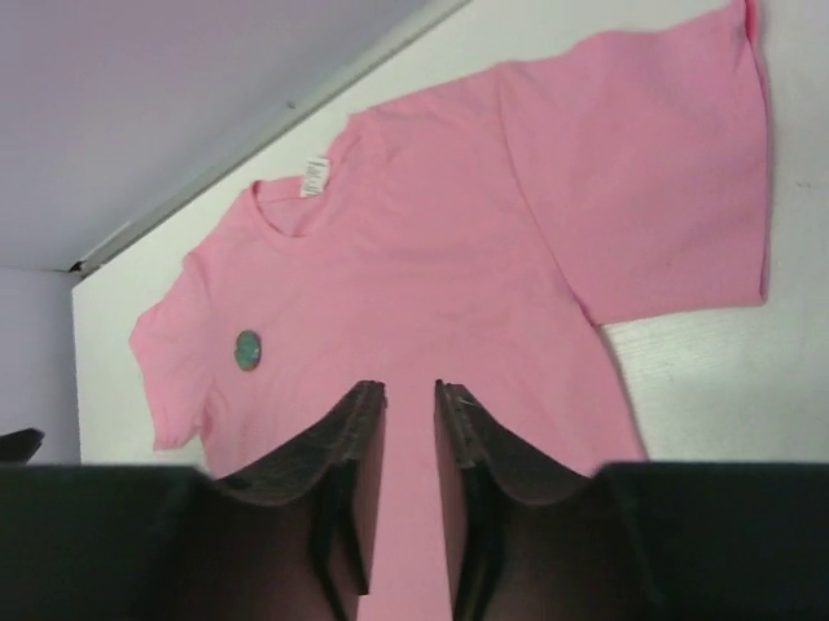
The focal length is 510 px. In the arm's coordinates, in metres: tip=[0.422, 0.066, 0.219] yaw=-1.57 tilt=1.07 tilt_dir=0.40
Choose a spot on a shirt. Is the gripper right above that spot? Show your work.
Shirt: at (513, 207)
Spot straight below the gripper: (602, 358)
Gap right in the picture ≈ -0.064 m
Gap up in the picture ≈ 0.110 m
Picture right, in the arm's axes = (cos(yaw), sin(yaw)) = (cos(-1.57), sin(-1.57)) = (0.001, -1.000)
Picture up, in the arm's axes = (-sin(yaw), cos(yaw)) = (1.000, 0.001)
Move = gap right · picture right + gap up · picture up = -0.064 · (0.001, -1.000) + 0.110 · (1.000, 0.001) = (0.110, 0.064) m
Goal = tip + move = (0.422, 0.066) + (0.110, 0.064) = (0.532, 0.130) m
Distance to move = √(0.110² + 0.064²) = 0.127 m
Lined up (within 0.02 m)? 0.127 ≥ 0.02, so no
